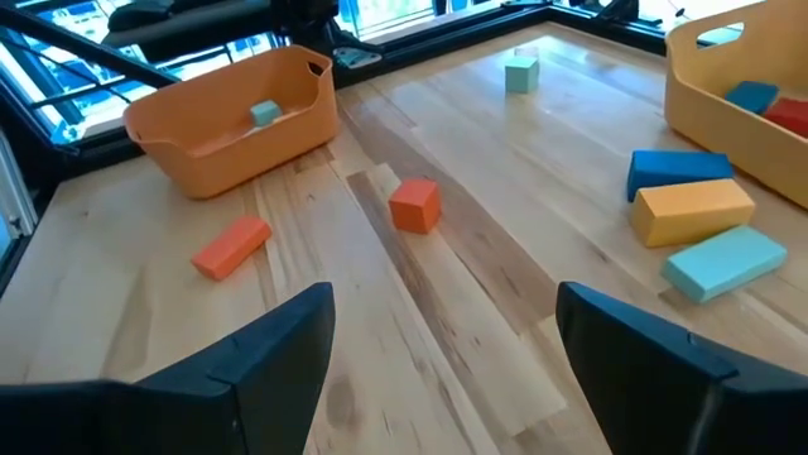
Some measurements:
Prompt: To keep a tool well away from the orange block near <248, 233>, on which side of the red block near <787, 113> should it wait, right or left in the image?
a: left
b: right
Response: b

Prompt: If the camera photo were rotated 360 degrees, which side of the yellow block near <683, 212> would the orange block near <248, 233> appear on: left or right?
a: right
b: left
Response: b

Prompt: To slide the red block near <787, 113> toward the centre of the photo, which side of it should I push, right or left?
a: right
b: left
Response: a

